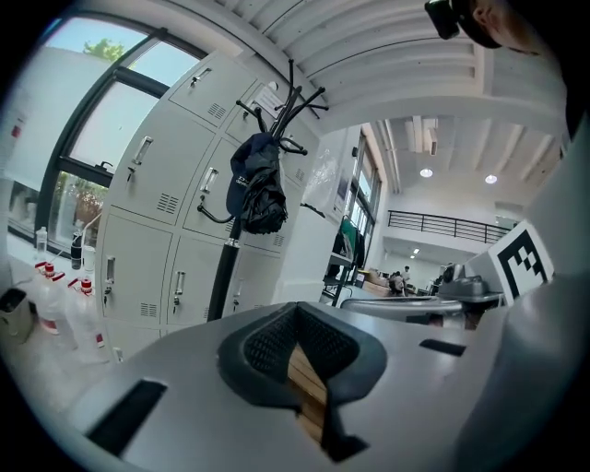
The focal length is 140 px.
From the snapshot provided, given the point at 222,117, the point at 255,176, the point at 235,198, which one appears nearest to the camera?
the point at 255,176

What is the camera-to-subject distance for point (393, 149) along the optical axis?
11.532ft

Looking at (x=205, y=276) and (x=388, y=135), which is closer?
(x=205, y=276)

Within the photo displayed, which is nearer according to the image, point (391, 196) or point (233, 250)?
point (233, 250)

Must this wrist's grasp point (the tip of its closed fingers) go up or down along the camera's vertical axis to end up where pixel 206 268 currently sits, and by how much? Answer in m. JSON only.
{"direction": "down", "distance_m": 0.089}

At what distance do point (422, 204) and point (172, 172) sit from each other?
23.763 feet

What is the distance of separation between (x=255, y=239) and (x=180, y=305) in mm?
467

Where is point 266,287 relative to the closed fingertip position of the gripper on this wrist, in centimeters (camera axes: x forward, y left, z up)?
(67.9, 17.2, -25.3)

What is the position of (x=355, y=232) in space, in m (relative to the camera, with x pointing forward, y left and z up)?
(2.351, -1.078, 0.050)

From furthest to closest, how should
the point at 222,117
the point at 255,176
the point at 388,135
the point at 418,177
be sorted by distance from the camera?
the point at 418,177 > the point at 388,135 > the point at 222,117 > the point at 255,176

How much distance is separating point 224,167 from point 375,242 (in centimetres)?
560.2

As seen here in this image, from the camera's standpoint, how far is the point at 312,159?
90.5 centimetres

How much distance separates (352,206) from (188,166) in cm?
345.8

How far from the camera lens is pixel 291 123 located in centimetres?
72.4

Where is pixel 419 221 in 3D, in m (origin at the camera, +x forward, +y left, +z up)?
(4.648, -5.234, 0.581)

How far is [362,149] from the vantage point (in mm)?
3348

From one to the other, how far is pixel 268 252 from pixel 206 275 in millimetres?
338

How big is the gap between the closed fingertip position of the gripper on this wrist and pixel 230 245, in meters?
0.345

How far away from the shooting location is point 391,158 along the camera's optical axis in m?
3.874

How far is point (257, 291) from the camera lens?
2.445 feet

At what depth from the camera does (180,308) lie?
1.494 feet

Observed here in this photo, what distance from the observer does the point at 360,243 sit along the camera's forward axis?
244.0 cm

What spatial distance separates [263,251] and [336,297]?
155.5cm

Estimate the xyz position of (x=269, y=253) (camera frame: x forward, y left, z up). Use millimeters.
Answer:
(771, 140, -98)

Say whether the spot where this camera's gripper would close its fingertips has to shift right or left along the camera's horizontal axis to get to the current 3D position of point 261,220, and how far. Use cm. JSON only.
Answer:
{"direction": "left", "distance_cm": 6.9}

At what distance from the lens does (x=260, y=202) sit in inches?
10.04

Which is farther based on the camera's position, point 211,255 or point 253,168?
point 211,255
